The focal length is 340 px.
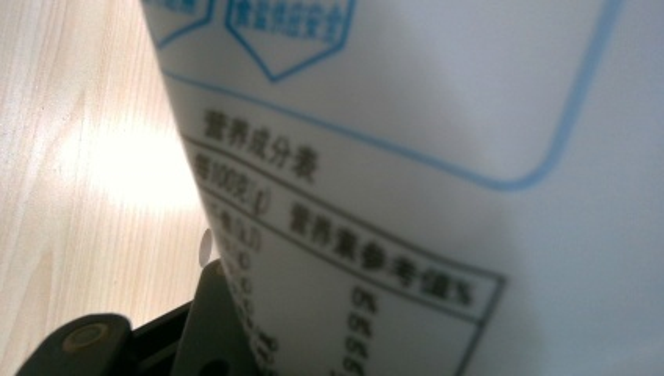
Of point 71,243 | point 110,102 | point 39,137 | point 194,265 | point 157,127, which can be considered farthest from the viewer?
point 194,265

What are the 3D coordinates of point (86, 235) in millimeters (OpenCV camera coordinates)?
(-145, 28, 201)

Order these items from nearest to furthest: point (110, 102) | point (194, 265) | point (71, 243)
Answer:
point (71, 243)
point (110, 102)
point (194, 265)

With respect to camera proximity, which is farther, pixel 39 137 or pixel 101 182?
pixel 101 182

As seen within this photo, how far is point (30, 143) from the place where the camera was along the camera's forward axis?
156 mm

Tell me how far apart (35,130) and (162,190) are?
138mm

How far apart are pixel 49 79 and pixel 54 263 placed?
0.094 m

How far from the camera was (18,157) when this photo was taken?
15.1cm

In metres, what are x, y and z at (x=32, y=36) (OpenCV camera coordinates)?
(-0.135, -0.068, 0.152)

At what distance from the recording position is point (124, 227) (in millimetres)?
240

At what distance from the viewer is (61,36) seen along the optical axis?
169 mm

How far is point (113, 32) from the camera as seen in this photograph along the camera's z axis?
0.682ft

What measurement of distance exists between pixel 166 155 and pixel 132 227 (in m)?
0.074

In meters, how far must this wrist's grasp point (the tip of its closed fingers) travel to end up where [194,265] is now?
0.339

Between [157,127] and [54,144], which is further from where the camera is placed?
[157,127]

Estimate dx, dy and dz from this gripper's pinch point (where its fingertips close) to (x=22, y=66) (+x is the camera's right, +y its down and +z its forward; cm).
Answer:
(-14.5, -6.0, 3.7)

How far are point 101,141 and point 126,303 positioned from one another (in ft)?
0.403

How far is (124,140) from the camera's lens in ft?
0.755

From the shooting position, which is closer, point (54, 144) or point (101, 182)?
point (54, 144)

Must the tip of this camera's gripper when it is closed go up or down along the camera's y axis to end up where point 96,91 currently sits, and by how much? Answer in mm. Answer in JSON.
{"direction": "up", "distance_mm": 63}

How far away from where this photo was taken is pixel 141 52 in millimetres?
241

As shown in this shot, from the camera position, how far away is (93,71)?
19.3 cm

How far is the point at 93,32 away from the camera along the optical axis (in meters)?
0.190

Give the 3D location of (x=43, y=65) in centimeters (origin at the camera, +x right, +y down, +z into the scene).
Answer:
(-13.6, -5.8, 15.9)

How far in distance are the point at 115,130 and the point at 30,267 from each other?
0.308 feet
